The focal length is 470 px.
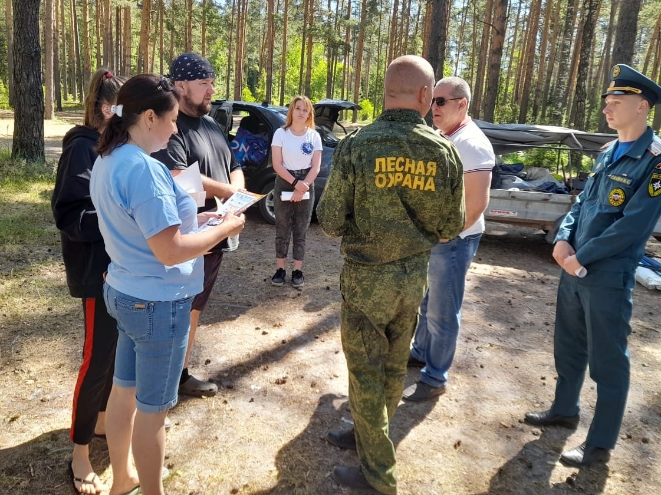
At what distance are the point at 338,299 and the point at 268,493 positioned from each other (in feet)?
8.81

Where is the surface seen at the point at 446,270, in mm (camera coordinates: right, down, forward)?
(756, 147, 3115)

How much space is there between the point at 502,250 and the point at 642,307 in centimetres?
222

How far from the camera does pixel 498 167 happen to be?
7.68 meters

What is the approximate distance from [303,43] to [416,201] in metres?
29.0

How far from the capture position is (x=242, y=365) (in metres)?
3.61

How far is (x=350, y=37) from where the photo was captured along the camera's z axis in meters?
31.5

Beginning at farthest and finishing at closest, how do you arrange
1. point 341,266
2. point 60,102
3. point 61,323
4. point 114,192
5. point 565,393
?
1. point 60,102
2. point 341,266
3. point 61,323
4. point 565,393
5. point 114,192

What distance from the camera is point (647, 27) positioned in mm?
34494

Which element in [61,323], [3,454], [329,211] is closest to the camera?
[329,211]

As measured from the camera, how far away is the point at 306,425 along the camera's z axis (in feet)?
9.73

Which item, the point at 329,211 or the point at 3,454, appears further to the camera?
the point at 3,454

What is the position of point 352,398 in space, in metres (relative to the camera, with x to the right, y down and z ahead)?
(0.11, 0.73, 2.33)

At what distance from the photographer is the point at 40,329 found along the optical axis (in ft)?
12.6

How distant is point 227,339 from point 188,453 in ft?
4.59

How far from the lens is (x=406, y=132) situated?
2.05 metres

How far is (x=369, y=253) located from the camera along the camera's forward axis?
215cm

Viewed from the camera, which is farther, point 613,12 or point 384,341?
point 613,12

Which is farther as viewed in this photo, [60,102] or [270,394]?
[60,102]

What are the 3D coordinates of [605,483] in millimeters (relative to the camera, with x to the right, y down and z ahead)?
(1473, 1265, 2599)

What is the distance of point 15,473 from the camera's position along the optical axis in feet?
7.89

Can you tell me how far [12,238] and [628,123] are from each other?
6345 mm

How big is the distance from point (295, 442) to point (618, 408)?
1.80 meters
